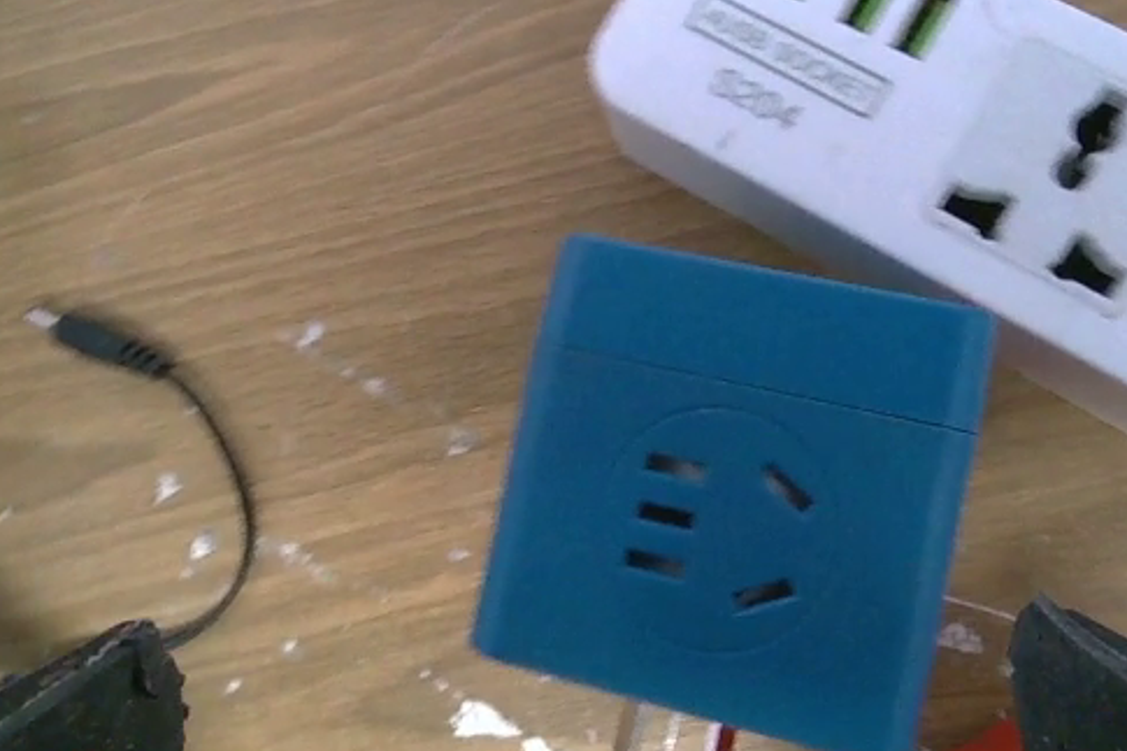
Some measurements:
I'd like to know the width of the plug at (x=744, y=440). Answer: 5.6 cm
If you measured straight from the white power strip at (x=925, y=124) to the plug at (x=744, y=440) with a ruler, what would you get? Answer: 6.5 cm
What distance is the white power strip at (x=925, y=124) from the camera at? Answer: 14.4 cm
